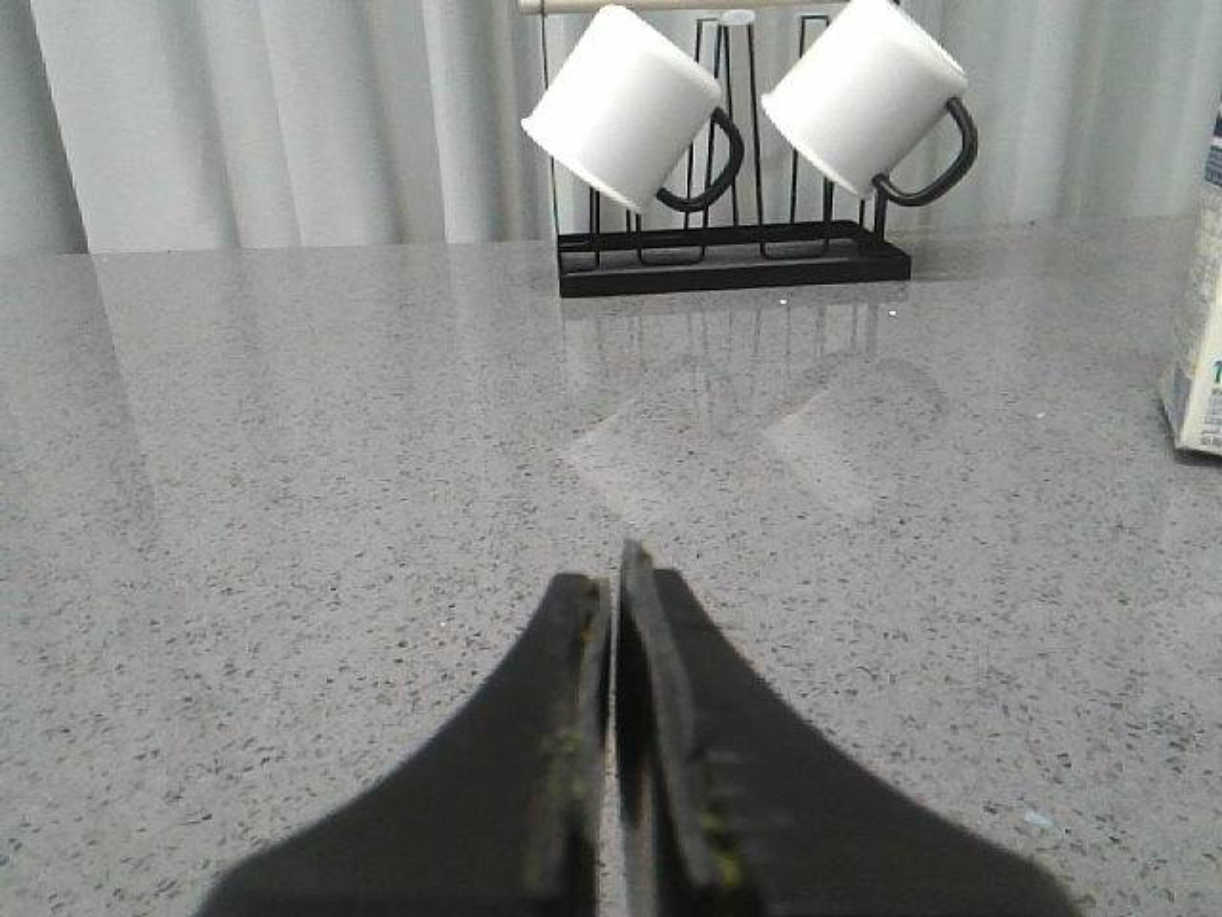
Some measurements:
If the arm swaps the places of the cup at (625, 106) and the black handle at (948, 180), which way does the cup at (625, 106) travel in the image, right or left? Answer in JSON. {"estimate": "right"}
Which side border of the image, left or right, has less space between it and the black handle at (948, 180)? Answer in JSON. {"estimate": "right"}
